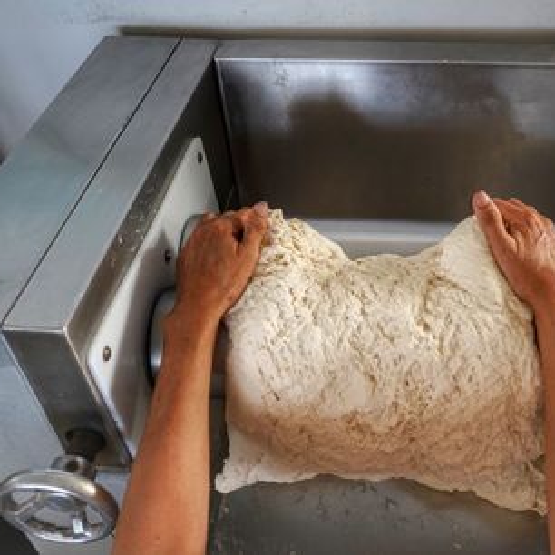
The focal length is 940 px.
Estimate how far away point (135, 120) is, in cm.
98.6
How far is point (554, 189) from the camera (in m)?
1.215
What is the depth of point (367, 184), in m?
1.237
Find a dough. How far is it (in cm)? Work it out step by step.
Location: (383, 370)
Edge pixels: (231, 338), (539, 403)
Size in the image = √((539 - 231)² + (403 - 338)²) = 315 px
Actual size ≈ 29.8 cm
Depth = focal length · actual size / size in the image = 940 · 29.8 / 315 = 88.9 cm
